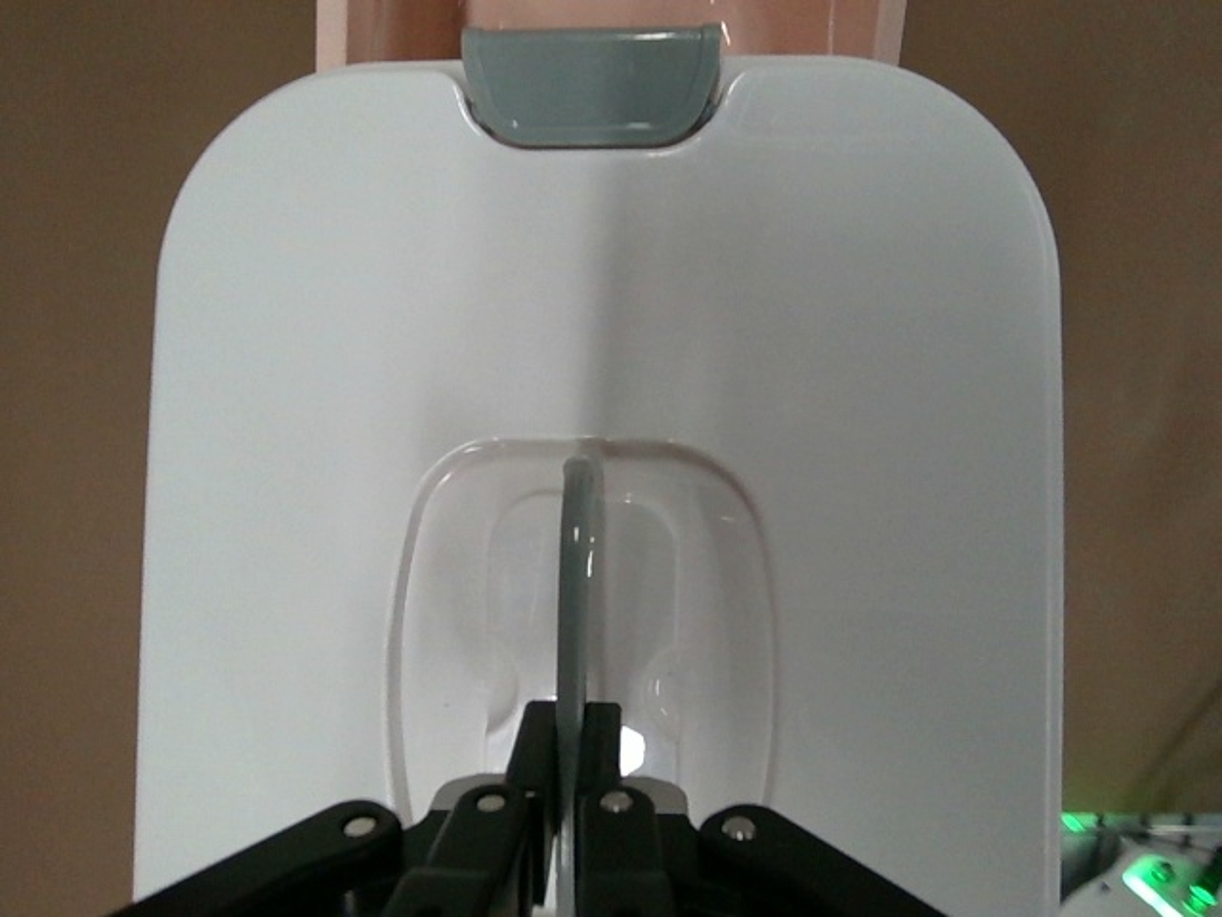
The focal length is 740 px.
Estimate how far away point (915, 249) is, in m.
0.18
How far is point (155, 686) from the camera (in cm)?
18.4
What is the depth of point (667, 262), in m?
0.19
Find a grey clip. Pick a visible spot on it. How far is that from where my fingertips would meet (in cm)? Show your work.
Where the fingertips would meet: at (570, 746), depth: about 16.4 cm
Grey clip: at (558, 86), depth: about 17.6 cm
Ahead = object depth - fingertip depth = 17.6 - 16.4 = 1.2 cm
Right of the fingertips: about -0.4 cm
Down from the fingertips: about -15.3 cm
Total distance = sqrt(ahead^2 + right^2 + down^2) = sqrt(1.2^2 + (-0.4)^2 + (-15.3)^2) = 15.4 cm
